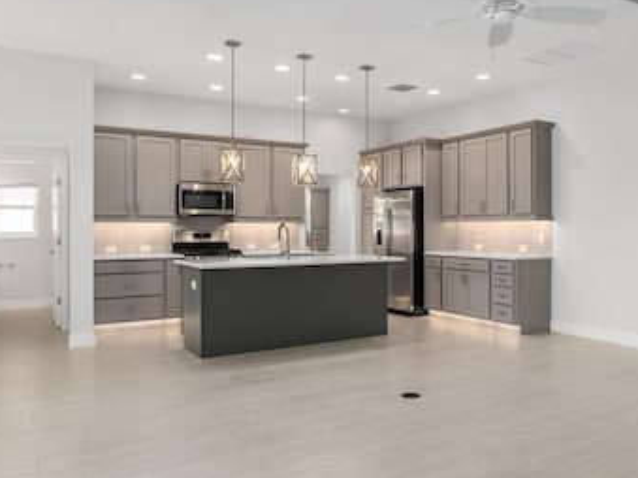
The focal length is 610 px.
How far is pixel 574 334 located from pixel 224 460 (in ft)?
16.1

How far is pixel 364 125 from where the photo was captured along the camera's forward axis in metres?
10.1

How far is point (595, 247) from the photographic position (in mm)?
6651

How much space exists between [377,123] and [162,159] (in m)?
3.74

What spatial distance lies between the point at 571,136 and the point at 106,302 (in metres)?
5.93

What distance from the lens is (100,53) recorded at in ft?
21.6

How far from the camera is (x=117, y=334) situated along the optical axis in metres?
7.55

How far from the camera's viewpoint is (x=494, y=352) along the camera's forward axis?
238 inches

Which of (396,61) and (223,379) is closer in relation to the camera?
(223,379)

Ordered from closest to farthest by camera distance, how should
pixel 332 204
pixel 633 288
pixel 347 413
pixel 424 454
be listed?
pixel 424 454
pixel 347 413
pixel 633 288
pixel 332 204

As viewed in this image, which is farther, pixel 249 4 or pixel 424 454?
pixel 249 4

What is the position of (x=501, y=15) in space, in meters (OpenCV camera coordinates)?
(1.15, -1.40, 3.70)

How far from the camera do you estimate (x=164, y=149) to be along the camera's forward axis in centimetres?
835

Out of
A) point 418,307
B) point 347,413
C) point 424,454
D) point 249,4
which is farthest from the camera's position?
point 418,307

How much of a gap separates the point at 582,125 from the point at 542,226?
134cm

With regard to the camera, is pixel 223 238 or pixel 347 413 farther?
pixel 223 238

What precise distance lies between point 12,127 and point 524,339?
19.2 feet

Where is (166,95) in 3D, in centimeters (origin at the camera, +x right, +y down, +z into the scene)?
(-207, -199, 863)

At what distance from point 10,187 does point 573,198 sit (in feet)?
26.7

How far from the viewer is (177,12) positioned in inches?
207

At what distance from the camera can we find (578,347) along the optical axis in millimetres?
6220

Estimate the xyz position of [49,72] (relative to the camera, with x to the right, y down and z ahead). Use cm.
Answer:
(-279, -175, 668)

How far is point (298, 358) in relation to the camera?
19.5 ft
